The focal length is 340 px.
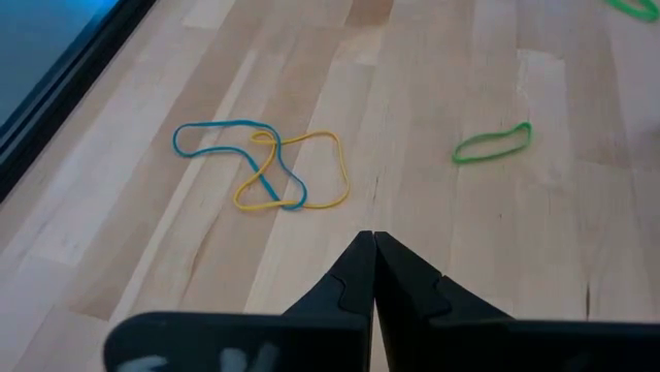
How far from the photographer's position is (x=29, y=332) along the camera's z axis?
9.45 inches

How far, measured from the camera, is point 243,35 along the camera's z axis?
0.378 m

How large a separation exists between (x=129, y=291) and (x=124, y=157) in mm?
127

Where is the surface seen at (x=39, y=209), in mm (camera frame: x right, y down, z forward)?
(-253, 17, 286)

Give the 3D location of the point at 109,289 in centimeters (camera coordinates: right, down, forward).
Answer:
(-17.0, 7.6, 25.2)

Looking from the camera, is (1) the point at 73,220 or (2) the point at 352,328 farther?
(1) the point at 73,220

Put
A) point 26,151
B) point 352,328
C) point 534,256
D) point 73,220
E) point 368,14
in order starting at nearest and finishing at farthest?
point 352,328 < point 534,256 < point 73,220 < point 26,151 < point 368,14

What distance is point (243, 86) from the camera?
342 millimetres

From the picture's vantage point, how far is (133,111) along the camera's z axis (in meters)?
0.333

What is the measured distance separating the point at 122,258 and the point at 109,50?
0.247 metres

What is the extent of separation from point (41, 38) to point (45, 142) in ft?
0.514

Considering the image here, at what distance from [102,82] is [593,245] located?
48.3 cm

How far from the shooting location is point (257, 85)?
1.123 feet

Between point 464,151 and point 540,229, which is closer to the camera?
point 540,229

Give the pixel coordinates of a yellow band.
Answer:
[262,169]

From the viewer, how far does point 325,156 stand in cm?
29.9

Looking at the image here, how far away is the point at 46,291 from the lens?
253mm

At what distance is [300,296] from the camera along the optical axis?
24.5 cm
